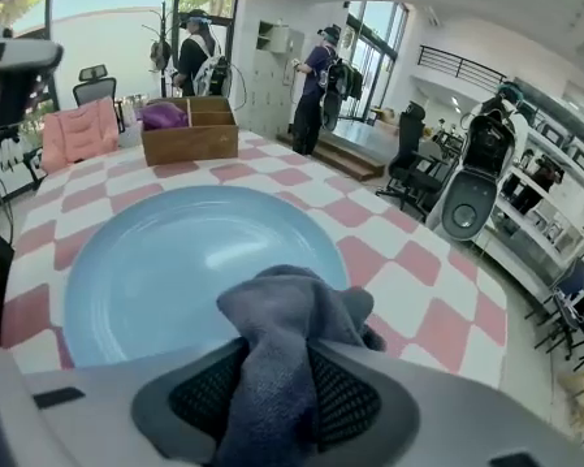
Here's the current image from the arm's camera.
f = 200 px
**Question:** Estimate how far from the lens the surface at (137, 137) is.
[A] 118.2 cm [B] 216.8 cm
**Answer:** [B]

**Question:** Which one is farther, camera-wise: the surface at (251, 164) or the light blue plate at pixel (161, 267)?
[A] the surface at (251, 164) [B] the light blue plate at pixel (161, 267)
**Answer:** [A]

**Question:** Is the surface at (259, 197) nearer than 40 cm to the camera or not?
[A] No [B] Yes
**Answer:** [B]

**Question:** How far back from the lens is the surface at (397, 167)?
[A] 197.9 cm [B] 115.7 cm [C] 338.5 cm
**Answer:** [A]

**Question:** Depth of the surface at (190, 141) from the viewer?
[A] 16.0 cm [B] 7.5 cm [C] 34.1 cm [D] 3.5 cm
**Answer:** [C]

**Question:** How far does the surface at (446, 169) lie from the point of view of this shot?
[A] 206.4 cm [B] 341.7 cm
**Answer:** [A]

